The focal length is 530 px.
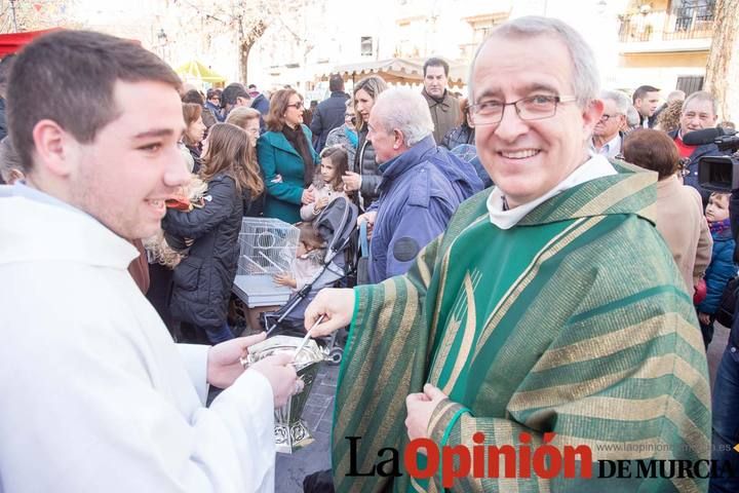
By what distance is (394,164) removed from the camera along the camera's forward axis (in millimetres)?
3123

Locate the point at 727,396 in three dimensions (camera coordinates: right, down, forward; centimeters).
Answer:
(179, 75, 267)

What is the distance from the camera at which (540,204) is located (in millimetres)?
1570

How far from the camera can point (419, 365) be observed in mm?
1869

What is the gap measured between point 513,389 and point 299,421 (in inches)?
41.1

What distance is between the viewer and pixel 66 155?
1139mm

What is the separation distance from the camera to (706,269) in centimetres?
379

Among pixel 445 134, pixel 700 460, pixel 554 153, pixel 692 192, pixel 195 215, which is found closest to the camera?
pixel 700 460

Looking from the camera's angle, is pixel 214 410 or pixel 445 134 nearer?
pixel 214 410

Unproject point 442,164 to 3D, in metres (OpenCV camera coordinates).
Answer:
(0.44, -0.49, 3.21)

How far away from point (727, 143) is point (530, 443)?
7.20ft

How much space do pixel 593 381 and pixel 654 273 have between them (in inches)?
11.8

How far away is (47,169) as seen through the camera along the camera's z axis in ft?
3.77

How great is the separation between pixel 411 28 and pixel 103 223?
36.7 m

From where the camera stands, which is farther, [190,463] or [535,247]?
[535,247]

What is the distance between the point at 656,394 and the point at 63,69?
4.84 ft

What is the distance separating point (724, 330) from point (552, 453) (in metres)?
5.22

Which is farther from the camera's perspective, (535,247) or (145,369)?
(535,247)

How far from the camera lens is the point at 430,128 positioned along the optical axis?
3.27 meters

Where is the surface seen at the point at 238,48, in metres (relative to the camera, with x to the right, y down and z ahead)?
(-5.87, -8.87, 23.94)

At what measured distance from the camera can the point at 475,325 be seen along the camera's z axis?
1.65 m

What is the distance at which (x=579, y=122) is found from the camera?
5.05ft

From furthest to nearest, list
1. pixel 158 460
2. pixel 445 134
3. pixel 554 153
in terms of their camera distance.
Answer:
pixel 445 134 > pixel 554 153 > pixel 158 460
